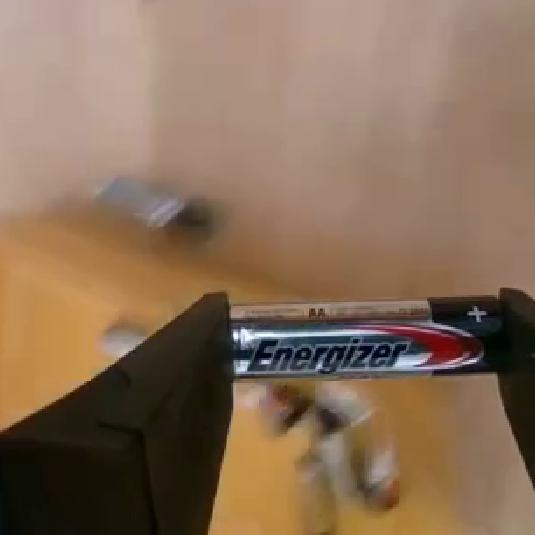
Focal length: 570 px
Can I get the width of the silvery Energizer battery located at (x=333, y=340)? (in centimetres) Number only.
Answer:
1.2
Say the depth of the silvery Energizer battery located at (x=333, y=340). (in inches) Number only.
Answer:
3.5
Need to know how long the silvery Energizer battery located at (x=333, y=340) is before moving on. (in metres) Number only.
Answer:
0.044
